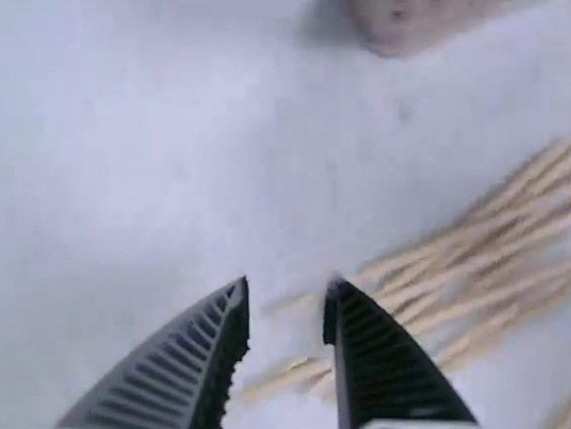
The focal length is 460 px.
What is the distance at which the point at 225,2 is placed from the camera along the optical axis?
0.238m

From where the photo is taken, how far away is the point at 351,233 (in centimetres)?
22.8

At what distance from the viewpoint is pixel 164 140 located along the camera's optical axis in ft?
0.783

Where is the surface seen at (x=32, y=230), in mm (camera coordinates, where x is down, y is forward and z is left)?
(8, 246, 137)

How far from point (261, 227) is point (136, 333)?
0.086m

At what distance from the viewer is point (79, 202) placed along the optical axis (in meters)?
0.243

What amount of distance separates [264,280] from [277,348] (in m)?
0.035

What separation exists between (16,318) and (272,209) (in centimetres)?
15.1

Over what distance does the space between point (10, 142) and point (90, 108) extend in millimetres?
51

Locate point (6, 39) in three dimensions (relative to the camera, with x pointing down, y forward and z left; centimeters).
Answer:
(-10.1, 26.0, 16.1)

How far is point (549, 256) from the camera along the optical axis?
214 millimetres

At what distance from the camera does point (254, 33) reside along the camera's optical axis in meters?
0.236

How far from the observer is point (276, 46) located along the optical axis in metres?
0.236

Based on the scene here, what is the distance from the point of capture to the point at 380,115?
0.756 ft

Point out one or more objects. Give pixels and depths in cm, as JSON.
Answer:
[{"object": "loose pale wooden chopsticks", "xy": [477, 262], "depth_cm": 22.0}]
